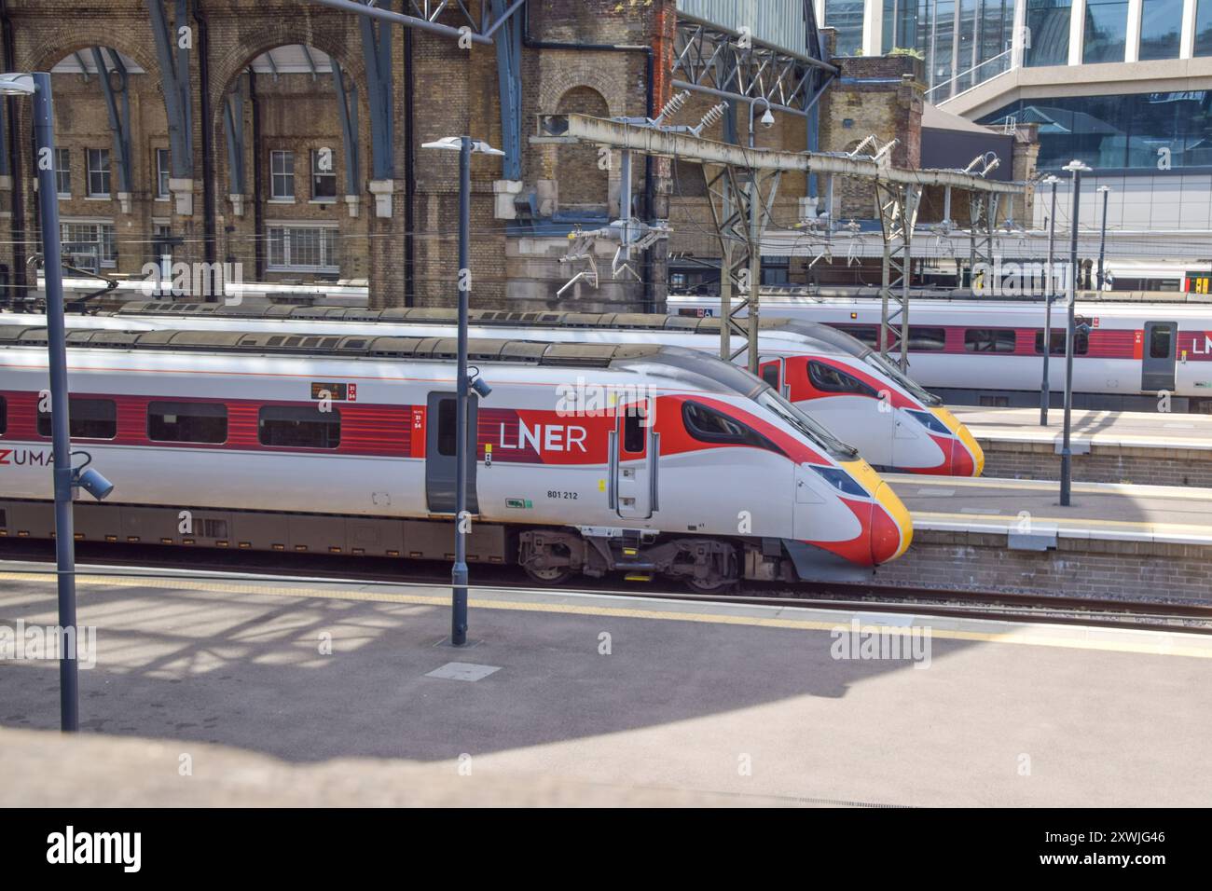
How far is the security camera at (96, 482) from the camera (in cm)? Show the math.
Edges: (78, 472), (109, 494)
Actual span ≈ 31.7 cm
Span in the image = √((109 - 78)² + (494 - 472)²) = 38 px
Focal length ≈ 1330 px
Distance from the camera = focal length · actual span / span in the image = 1330 · 31.7 / 38 = 1109.5 cm
